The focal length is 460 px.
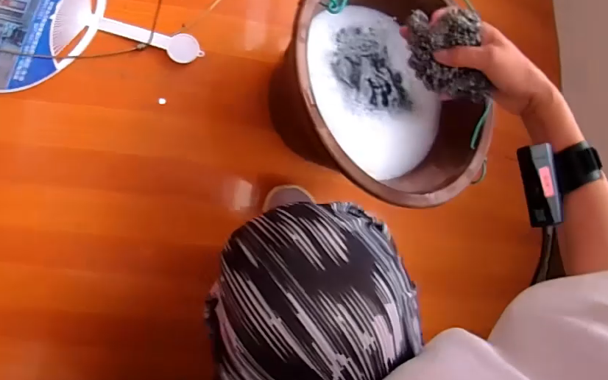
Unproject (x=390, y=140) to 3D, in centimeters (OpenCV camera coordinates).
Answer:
(11.1, -6.1, 56.4)

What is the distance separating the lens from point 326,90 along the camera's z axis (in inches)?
20.96

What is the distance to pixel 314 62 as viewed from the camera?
52.6 cm

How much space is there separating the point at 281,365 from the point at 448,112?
46.0 centimetres

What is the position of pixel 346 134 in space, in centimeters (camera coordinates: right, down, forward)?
(5.2, -6.6, 54.1)

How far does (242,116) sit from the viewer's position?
629 millimetres

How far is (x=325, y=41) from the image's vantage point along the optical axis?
53.1 cm

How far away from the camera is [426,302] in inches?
28.18

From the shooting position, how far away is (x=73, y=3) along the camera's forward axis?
515 mm

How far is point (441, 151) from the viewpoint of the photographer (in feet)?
1.855

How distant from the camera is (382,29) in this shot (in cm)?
56.7

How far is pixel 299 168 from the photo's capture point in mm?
676

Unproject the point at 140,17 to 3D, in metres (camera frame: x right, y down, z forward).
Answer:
(-0.204, -0.236, 0.551)

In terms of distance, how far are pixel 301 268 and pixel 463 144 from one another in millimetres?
402
